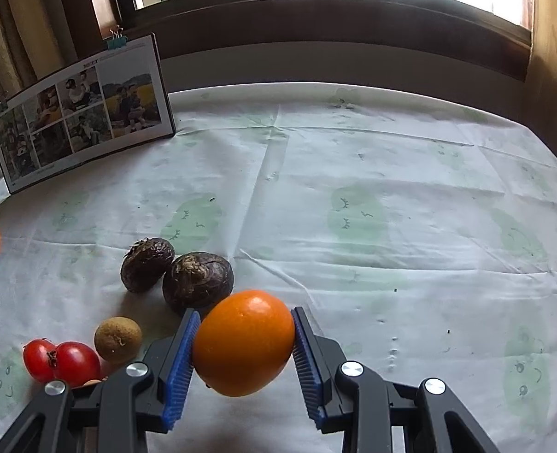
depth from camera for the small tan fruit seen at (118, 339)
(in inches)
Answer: 4.7 inches.
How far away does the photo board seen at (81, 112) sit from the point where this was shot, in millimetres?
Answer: 282 millimetres.
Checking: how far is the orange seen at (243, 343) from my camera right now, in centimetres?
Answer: 8.8 centimetres.
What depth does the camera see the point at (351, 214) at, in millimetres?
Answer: 201 millimetres.
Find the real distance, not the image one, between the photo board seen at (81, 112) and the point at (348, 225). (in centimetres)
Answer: 34.8 centimetres.
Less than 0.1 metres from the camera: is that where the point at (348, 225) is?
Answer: Nope.
